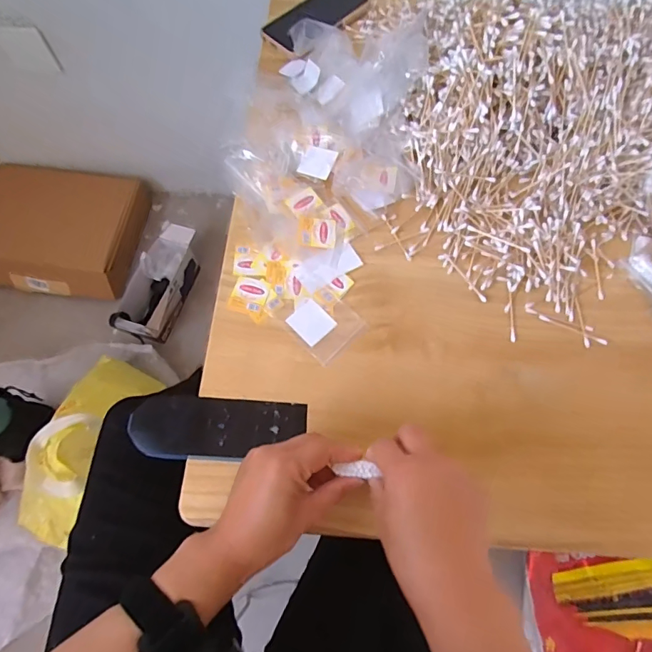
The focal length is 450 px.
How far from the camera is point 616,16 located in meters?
0.531

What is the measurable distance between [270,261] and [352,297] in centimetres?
10.6

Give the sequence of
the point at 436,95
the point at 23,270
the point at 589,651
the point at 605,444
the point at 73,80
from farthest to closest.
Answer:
the point at 23,270 → the point at 73,80 → the point at 589,651 → the point at 436,95 → the point at 605,444

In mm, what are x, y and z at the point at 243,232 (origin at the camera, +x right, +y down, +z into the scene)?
(-98, -111, 534)

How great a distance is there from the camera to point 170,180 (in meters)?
1.209

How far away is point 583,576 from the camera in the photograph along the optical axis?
33.98 inches

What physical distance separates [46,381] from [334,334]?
2.513ft

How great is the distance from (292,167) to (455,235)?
216 millimetres

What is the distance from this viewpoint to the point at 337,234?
20.83 inches

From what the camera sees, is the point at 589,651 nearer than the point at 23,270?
Yes

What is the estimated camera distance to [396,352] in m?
0.479

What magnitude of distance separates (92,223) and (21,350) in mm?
399

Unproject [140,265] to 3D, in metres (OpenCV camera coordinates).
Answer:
(-0.414, -0.135, 1.007)

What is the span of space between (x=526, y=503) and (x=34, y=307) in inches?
45.20

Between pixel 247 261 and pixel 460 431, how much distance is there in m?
0.295

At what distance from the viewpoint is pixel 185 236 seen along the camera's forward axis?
102.4 cm

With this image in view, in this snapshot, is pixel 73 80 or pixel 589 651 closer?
pixel 589 651

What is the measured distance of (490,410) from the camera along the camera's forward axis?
45.0 cm

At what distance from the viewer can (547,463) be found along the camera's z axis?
0.448 meters

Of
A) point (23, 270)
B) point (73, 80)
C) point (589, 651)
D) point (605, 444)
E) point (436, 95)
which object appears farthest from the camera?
point (23, 270)

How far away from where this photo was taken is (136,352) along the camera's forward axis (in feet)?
3.251

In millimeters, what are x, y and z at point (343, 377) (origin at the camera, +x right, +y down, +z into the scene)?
(18, 54, 467)
